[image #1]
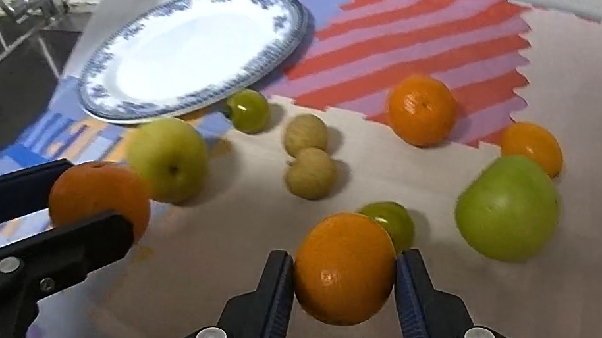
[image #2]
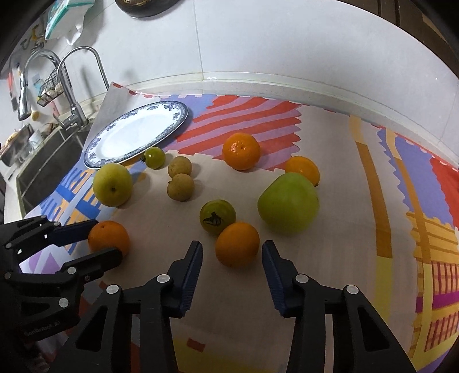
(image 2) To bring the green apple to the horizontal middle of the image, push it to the right.
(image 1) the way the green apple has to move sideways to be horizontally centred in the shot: left.
